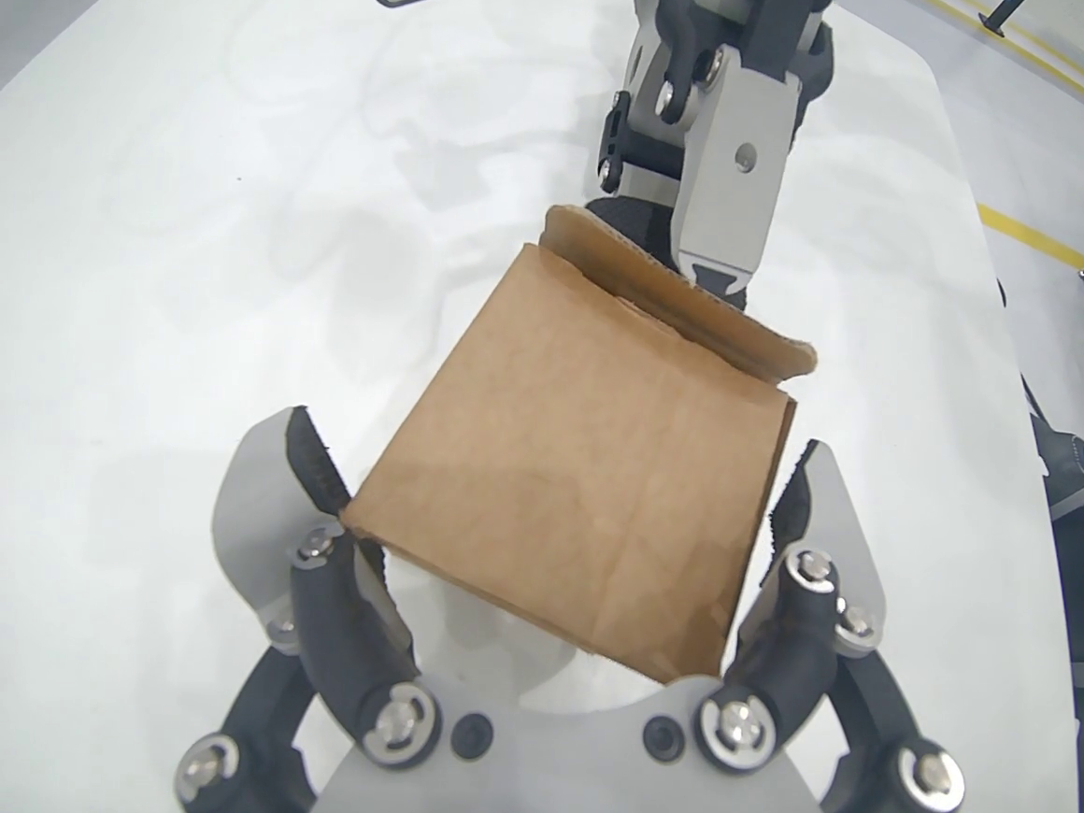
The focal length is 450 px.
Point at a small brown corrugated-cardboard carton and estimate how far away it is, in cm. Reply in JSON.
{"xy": [583, 467], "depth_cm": 9.8}
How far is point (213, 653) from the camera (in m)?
0.131
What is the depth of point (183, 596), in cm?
13.4
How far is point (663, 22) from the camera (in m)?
0.102
